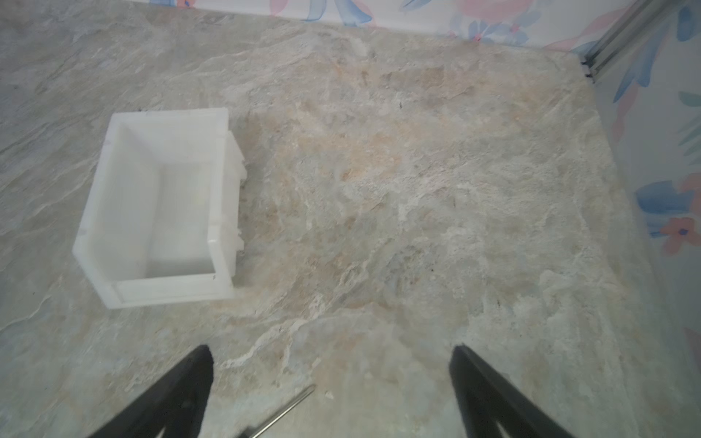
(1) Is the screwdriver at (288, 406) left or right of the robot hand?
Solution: left
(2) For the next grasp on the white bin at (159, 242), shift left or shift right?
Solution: left
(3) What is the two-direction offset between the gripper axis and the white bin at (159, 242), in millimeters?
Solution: left: 215 / down: 63
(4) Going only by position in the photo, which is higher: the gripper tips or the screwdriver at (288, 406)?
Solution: the gripper tips
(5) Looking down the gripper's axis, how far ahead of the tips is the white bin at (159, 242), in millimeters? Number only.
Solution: 181
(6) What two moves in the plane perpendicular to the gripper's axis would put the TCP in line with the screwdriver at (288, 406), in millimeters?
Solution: left: 52 / down: 167
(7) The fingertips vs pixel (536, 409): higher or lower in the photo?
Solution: higher
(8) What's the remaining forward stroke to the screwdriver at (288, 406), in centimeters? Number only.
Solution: 7.2
